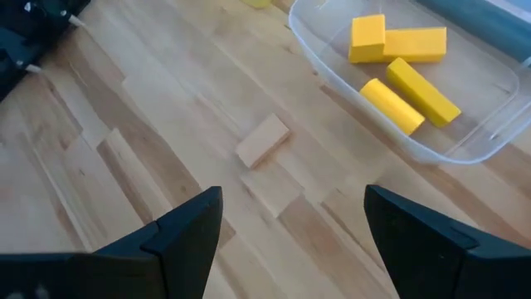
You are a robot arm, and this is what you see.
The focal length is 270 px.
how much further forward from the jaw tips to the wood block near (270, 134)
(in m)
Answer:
0.189
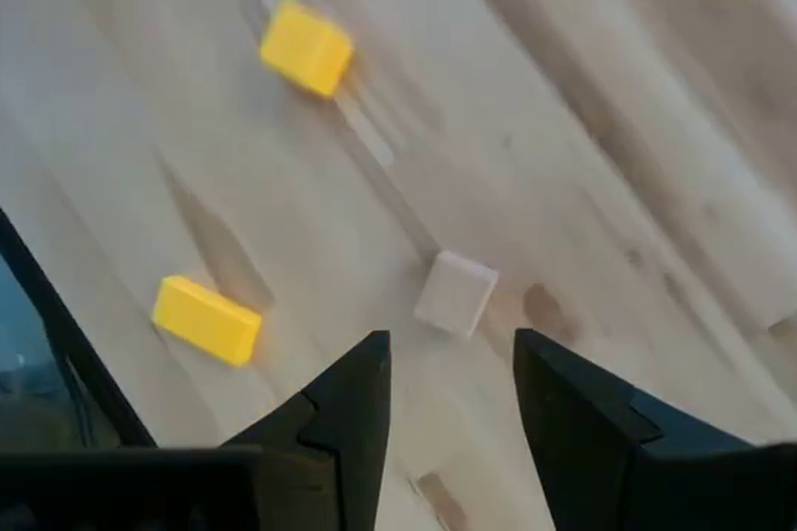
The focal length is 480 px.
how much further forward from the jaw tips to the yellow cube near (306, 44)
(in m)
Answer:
0.149
